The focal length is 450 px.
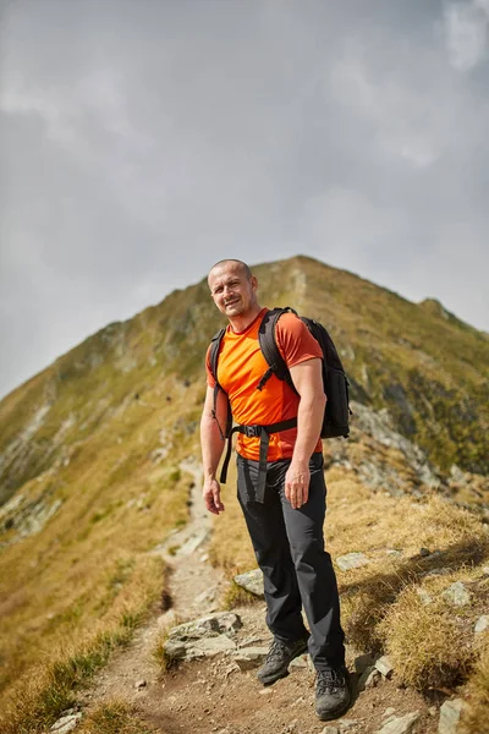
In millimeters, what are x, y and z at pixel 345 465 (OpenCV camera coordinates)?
(3850, 3757, 17156)

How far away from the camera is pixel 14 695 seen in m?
7.36

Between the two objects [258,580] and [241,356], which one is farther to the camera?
[258,580]

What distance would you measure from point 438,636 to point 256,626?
12.4ft

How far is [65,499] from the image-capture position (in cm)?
5672

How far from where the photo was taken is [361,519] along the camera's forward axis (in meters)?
9.80

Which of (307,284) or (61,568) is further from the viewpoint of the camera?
(307,284)

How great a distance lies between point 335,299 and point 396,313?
29.4ft

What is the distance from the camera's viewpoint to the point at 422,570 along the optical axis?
611 centimetres

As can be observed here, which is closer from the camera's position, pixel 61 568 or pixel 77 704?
pixel 77 704

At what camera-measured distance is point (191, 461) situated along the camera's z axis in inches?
1232

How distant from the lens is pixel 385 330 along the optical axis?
5188 centimetres

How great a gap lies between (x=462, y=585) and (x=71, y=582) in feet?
59.8

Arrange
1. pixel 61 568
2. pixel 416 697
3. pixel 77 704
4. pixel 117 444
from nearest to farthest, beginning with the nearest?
pixel 416 697 → pixel 77 704 → pixel 61 568 → pixel 117 444

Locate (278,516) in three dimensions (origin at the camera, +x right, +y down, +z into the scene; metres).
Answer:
(0.40, 1.77, 5.31)

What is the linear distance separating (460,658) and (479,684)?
438 mm

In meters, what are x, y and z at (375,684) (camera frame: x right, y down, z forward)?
(1.30, 3.14, 4.45)

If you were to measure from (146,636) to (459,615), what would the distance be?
6118mm

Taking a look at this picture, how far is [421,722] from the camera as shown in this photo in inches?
147

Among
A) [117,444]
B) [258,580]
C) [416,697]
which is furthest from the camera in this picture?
[117,444]

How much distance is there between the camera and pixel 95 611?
12781 mm

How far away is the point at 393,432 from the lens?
1135 inches

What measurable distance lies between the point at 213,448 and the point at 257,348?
5.19 ft
